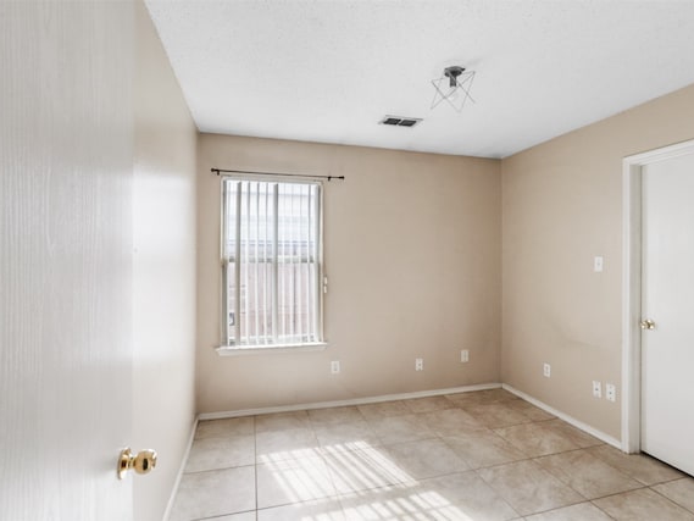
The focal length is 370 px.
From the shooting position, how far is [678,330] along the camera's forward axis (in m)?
2.35

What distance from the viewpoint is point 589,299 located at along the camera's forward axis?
289 cm

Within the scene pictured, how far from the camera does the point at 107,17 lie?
2.39 ft

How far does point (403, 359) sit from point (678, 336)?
82.8 inches

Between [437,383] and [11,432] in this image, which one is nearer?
[11,432]

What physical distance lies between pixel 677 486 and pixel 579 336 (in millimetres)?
1088

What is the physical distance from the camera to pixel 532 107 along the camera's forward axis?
2592 mm

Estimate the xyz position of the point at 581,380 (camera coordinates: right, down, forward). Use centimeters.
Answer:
(191, 98, 296)

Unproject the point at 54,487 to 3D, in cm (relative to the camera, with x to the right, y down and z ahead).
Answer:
(-40, 31, 51)

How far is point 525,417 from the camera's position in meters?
3.16

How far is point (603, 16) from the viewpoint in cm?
162

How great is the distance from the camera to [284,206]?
10.9 ft

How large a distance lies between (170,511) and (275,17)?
2.56 metres

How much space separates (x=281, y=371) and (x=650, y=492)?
270 centimetres

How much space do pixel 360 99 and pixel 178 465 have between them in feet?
8.55

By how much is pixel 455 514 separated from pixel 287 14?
2645 mm

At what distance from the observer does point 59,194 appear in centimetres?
53

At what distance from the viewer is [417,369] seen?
3.66m

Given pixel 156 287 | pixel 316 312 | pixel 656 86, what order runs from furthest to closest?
pixel 316 312
pixel 656 86
pixel 156 287

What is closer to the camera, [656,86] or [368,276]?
[656,86]

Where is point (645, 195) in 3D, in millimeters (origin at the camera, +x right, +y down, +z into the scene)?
(2113, -456, 2556)

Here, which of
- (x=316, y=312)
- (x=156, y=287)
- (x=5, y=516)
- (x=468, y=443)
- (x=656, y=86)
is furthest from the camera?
(x=316, y=312)
